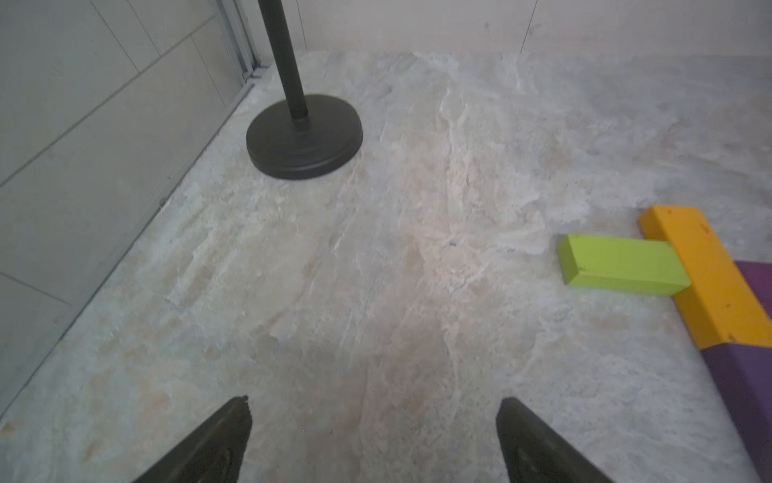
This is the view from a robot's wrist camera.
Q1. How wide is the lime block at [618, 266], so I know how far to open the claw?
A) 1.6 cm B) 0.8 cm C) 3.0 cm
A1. C

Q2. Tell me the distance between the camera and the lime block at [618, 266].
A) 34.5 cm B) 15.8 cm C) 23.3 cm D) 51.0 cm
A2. B

